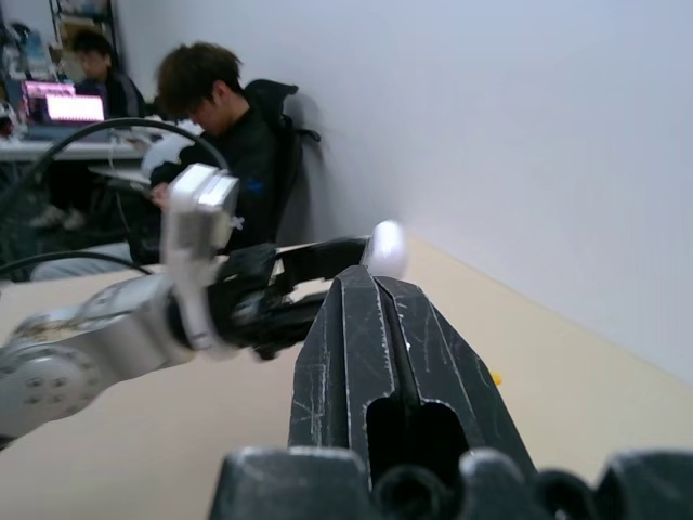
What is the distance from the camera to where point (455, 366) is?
0.064 m

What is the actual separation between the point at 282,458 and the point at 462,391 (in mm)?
29

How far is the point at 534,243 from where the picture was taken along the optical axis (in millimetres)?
688

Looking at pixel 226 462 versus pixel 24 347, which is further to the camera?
pixel 24 347

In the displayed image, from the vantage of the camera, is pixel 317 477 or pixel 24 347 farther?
pixel 24 347

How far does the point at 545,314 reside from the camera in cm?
68.1

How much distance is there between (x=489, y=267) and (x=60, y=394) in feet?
2.239

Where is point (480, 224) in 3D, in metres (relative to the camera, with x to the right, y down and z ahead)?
(0.255, -0.062, 0.781)

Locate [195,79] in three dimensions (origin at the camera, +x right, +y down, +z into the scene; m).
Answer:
(-0.359, -0.443, 1.047)

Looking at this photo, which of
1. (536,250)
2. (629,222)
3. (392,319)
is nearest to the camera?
(392,319)

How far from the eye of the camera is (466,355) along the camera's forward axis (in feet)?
0.216

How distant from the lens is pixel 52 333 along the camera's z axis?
260 millimetres

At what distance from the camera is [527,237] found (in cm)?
69.9

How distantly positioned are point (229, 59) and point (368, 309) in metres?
1.169

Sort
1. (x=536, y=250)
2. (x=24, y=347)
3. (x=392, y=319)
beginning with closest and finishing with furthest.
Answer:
(x=392, y=319)
(x=24, y=347)
(x=536, y=250)

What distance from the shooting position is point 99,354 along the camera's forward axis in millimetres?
262

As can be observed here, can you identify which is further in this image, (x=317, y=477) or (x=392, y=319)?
(x=392, y=319)

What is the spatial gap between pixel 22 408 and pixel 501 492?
0.300m

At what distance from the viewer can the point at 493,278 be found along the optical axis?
769 mm

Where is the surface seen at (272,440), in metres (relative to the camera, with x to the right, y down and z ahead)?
(-0.067, 0.177, 0.414)

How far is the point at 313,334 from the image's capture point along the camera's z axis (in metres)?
0.070

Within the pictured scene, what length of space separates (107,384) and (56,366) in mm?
32
